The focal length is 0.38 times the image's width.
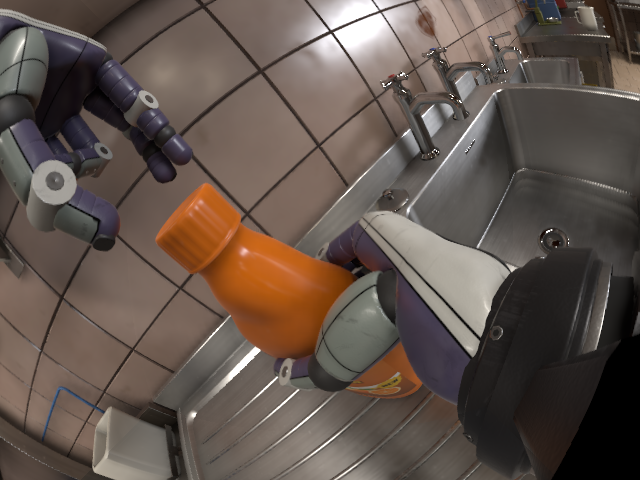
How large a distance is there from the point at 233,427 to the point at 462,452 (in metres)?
0.329

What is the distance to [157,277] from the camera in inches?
12.93

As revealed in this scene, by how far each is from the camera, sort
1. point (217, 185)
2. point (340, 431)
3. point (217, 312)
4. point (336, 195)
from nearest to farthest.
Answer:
point (340, 431)
point (217, 185)
point (217, 312)
point (336, 195)

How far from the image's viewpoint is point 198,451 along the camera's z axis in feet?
0.935

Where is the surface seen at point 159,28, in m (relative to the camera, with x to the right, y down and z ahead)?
(-0.242, -0.318, 0.213)

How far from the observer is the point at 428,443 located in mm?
163

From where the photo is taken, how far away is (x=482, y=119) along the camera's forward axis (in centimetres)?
46.5

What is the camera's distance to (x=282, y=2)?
28.2 cm

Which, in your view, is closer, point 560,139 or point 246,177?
point 246,177

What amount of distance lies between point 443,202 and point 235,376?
20.35 inches

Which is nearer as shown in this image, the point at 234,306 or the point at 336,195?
the point at 234,306

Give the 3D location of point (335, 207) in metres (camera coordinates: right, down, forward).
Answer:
(0.028, -0.058, 0.433)

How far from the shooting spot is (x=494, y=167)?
533 mm

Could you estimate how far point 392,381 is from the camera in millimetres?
162

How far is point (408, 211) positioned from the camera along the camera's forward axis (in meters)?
0.400

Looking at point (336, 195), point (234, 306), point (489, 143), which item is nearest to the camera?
point (234, 306)

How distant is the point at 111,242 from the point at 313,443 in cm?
30.0

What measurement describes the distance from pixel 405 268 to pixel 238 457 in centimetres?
38.9

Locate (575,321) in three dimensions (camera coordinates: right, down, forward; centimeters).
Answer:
(4.4, 1.4, 2.4)

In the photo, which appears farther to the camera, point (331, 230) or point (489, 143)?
point (489, 143)

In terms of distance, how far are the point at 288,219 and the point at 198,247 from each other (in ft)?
1.057

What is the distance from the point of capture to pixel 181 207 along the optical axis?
0.349ft

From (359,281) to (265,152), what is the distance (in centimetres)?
32.9
